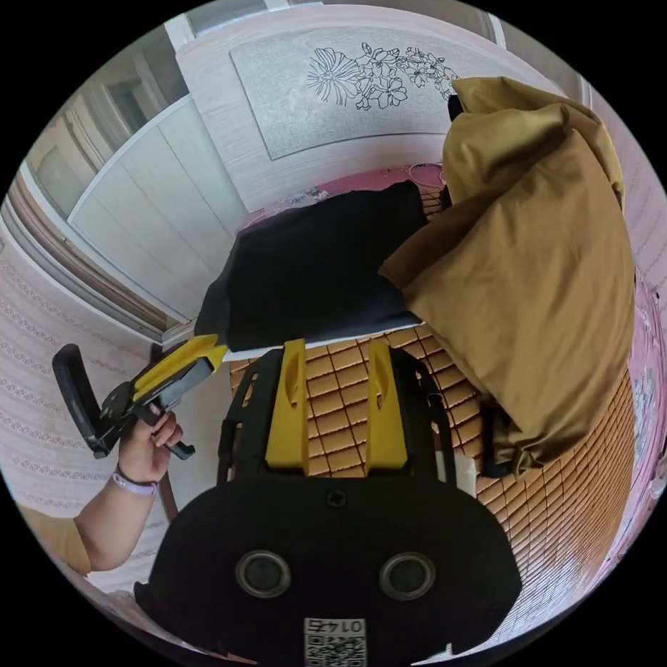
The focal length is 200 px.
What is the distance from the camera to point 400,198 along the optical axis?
28.5 centimetres

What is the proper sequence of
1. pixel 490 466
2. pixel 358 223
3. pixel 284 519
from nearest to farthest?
pixel 284 519
pixel 490 466
pixel 358 223

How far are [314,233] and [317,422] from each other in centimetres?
27.9

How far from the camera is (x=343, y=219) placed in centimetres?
29.6

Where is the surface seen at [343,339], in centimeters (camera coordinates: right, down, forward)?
(1.3, 0.8, 25.8)

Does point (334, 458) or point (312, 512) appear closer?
point (312, 512)

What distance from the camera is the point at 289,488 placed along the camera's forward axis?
1.75 inches

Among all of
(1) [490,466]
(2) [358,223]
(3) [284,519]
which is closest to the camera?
(3) [284,519]

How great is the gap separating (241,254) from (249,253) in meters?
0.02

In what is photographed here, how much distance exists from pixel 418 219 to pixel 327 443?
0.34 m

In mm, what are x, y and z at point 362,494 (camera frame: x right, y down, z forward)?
(8, 43, 43)

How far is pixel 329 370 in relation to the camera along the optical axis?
25.7cm

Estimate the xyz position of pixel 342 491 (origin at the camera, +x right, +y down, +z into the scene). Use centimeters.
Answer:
(0.2, 4.2, 4.4)

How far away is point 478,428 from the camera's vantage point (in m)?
0.19

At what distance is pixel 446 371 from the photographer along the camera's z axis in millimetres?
226

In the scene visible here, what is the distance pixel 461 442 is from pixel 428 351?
0.12 meters

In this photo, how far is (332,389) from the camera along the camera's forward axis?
0.808ft

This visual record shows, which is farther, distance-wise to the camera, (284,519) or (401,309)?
(401,309)

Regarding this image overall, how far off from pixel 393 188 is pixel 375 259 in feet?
0.56

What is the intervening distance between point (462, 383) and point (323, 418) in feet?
0.59

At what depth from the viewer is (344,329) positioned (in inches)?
9.75

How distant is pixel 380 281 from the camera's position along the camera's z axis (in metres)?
0.26

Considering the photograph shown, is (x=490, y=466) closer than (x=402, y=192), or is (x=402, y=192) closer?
(x=490, y=466)
